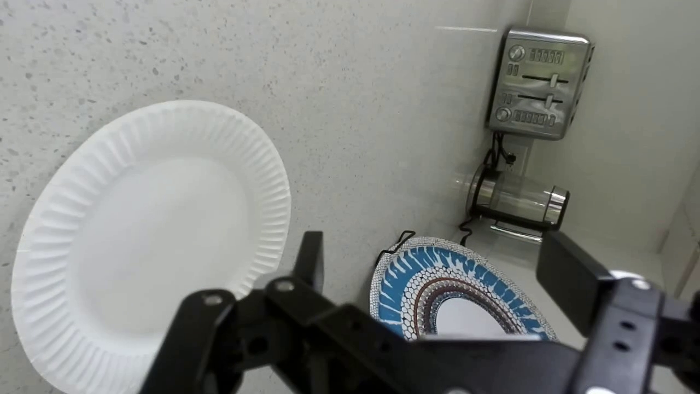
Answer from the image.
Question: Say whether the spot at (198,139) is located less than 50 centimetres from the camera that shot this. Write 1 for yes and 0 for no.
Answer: 1

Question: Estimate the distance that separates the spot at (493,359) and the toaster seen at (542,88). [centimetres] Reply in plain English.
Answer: The distance is about 101.0 centimetres.

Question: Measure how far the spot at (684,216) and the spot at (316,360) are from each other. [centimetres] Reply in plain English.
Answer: Approximately 132.8 centimetres.

